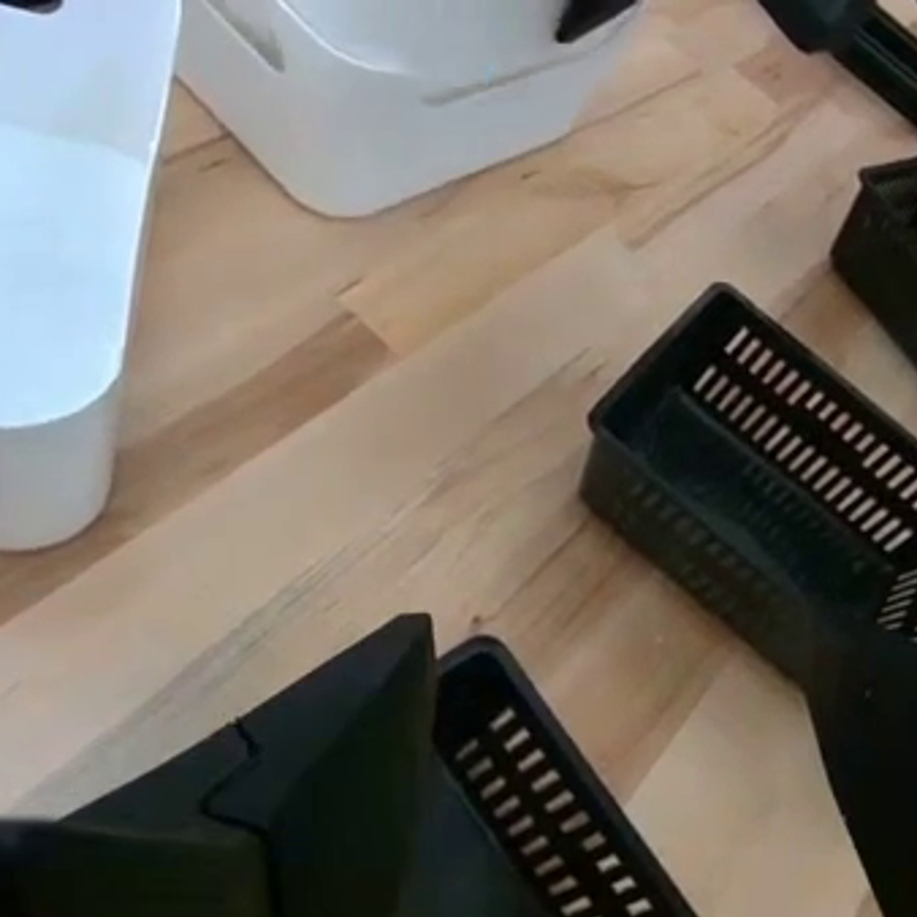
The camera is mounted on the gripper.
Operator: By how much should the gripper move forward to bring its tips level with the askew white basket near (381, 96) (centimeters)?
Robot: Approximately 26.2 centimeters.
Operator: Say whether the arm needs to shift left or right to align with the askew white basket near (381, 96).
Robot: Left.
